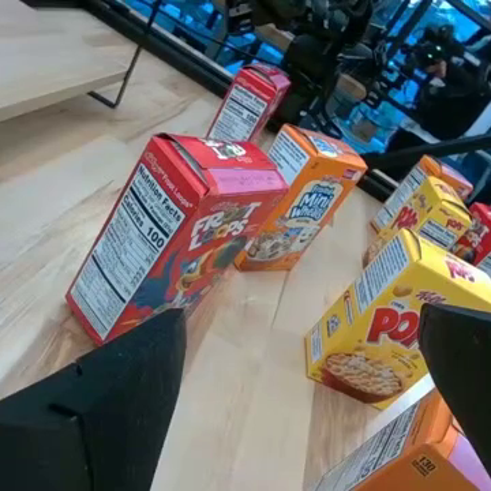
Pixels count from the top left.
Question: would 34 cm of forward travel leave the gripper short of the yellow box at (363, 359)
(yes/no)
Answer: No

Question: Shift the hand to face the red box at (261, 83): how much over and up or down in cm? Round it.
Answer: Left: 1 cm and up: 6 cm

Question: How far must the end effector travel sideways and vertically to aim directly at the orange box at (418, 457) in cm? Round it.
Answer: Right: 5 cm and down: 7 cm

Question: Determine the lateral and vertical displacement of the end effector required to align it with the yellow box at (363, 359) in the end effector's frame. I need it in cm. Round it.
Answer: Right: 6 cm and down: 13 cm

